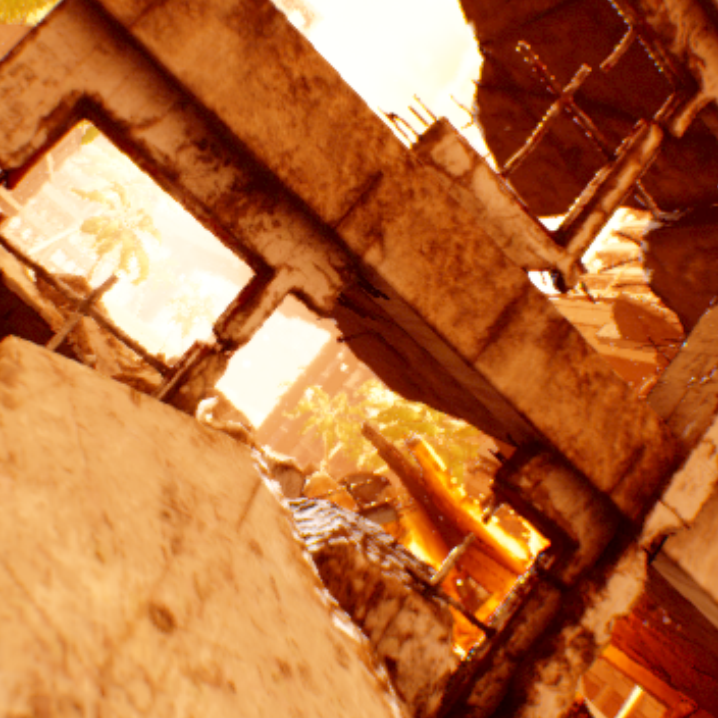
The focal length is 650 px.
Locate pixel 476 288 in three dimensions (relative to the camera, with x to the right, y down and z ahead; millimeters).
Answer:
(694, -448, 4093)

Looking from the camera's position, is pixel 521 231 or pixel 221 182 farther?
pixel 521 231

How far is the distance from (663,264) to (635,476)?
12.1 feet

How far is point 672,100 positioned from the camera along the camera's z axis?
187 inches

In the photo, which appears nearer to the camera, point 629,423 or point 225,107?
point 225,107

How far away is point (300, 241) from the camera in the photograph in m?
3.66

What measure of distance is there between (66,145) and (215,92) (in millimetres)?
41390

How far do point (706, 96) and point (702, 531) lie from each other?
3112 millimetres

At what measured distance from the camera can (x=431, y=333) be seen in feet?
13.4

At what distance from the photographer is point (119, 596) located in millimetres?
1709

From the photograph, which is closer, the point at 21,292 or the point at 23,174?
the point at 23,174

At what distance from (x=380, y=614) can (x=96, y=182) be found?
5595cm

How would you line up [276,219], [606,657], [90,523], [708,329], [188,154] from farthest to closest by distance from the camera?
[606,657] → [708,329] → [276,219] → [188,154] → [90,523]

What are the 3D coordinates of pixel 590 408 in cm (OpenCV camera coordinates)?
(150, 31, 461)

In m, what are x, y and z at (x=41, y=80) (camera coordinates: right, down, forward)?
(-1.57, -1.38, 2.96)

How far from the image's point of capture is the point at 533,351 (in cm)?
434

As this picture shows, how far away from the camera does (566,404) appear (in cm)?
452

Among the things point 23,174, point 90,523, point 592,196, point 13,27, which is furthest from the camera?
point 13,27

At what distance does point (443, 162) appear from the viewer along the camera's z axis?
3.98 metres

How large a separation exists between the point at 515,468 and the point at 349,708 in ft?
8.38

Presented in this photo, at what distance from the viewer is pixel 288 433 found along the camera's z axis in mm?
67700

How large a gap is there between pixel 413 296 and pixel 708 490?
2.75 meters

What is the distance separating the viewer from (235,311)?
11.9 ft
